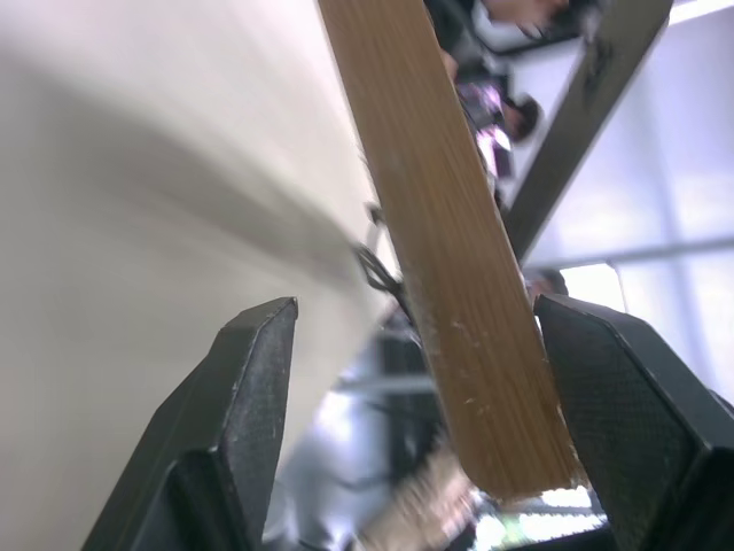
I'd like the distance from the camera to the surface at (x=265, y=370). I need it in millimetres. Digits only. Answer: 77
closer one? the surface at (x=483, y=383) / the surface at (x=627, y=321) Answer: surface at (x=627, y=321)
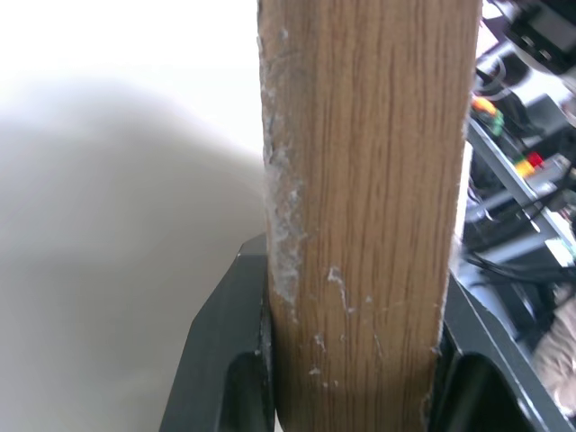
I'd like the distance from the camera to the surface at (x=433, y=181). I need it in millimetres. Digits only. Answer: 56
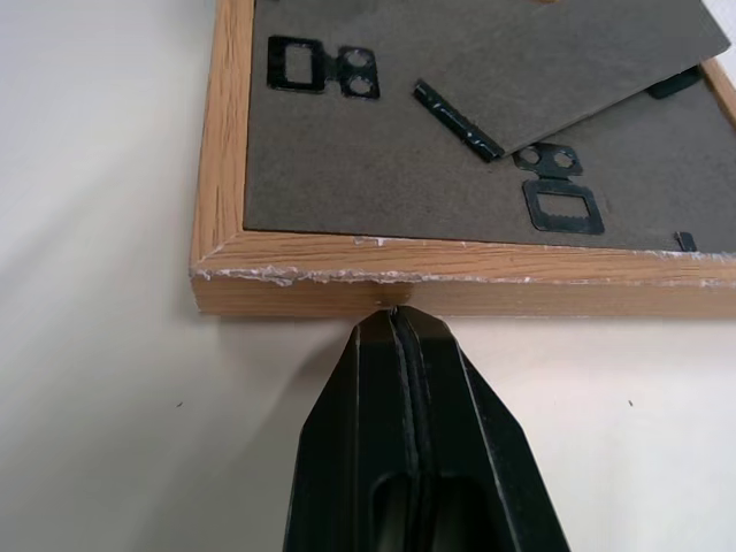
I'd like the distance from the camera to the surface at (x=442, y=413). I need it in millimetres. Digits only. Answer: 63
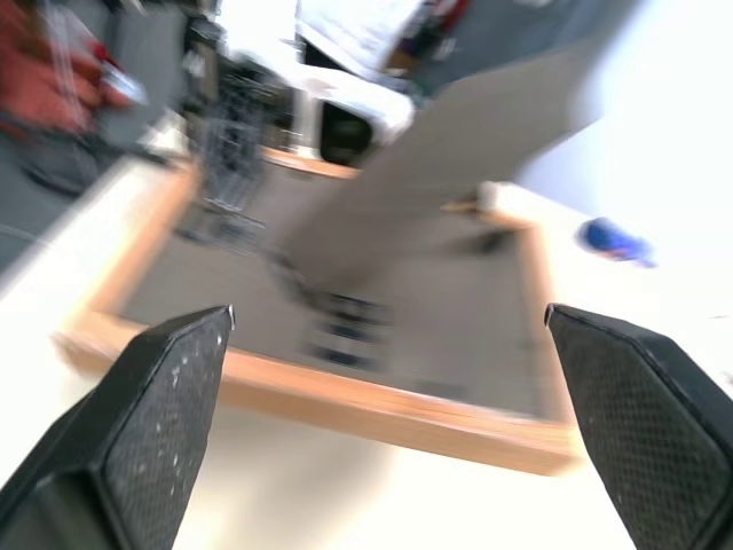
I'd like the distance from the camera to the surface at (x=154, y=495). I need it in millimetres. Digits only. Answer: 64
